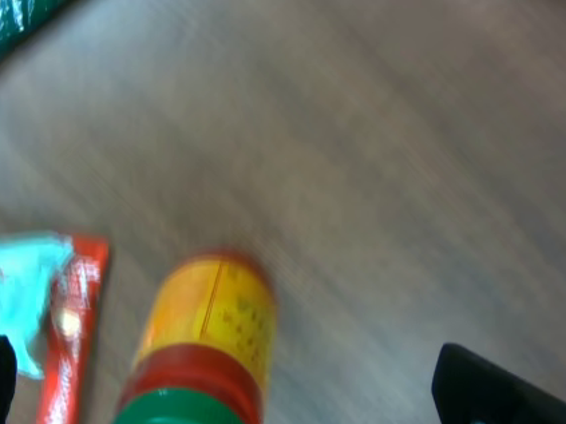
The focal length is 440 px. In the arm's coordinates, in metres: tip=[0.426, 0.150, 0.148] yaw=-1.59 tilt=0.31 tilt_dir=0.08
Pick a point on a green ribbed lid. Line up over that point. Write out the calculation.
Green ribbed lid: pixel (177, 417)
Spot straight below the gripper: (234, 232)
Gap right in the image ≈ -0.015 m
Gap up in the image ≈ -0.034 m
Image right, in the arm's axes = (cos(yaw), sin(yaw)) = (cos(-1.59), sin(-1.59)) = (-0.019, -1.000)
Image up, in the arm's axes = (-sin(yaw), cos(yaw)) = (1.000, -0.019)
Move = gap right · image right + gap up · image up = -0.015 · (-0.019, -1.000) + (-0.034) · (1.000, -0.019) = (-0.034, 0.016) m
Target = tip + move = (0.426, 0.150) + (-0.034, 0.016) = (0.392, 0.166) m
Distance to move = √((-0.034)² + 0.016²) = 0.038 m
Already lined up (within 0.02 m)? 0.038 ≥ 0.02, so no
